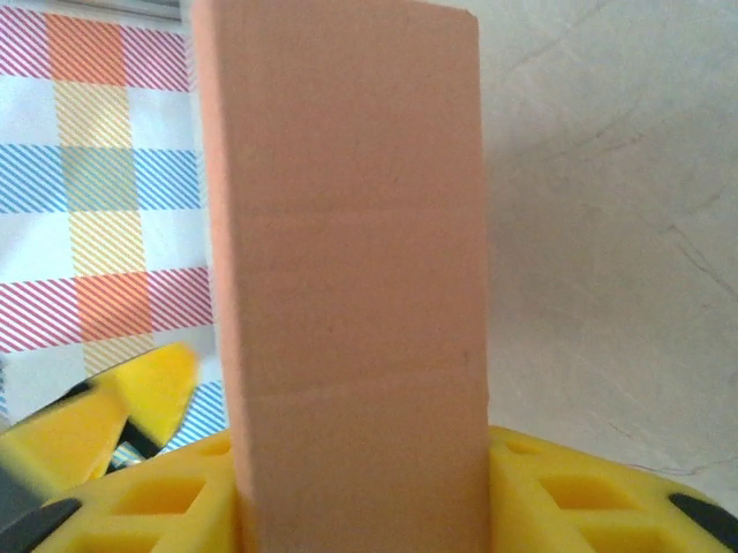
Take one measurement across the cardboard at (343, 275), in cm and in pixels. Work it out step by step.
Physical span ≈ 4.2 cm
Edge pixels: (214, 281), (485, 269)
Span in pixels = √((485 − 214)² + (281 − 269)²) = 271 px
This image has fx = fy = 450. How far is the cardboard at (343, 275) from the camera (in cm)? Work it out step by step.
Distance from the camera = focal length × physical span ÷ span in pixels = 450 × 4.2 ÷ 271 = 7.0 cm
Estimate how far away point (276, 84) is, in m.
0.063
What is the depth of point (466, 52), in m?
0.070
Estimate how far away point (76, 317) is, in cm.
59.9
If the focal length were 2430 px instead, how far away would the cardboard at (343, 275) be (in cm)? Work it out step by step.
Distance from the camera = focal length × physical span ÷ span in pixels = 2430 × 4.2 ÷ 271 = 37.7 cm
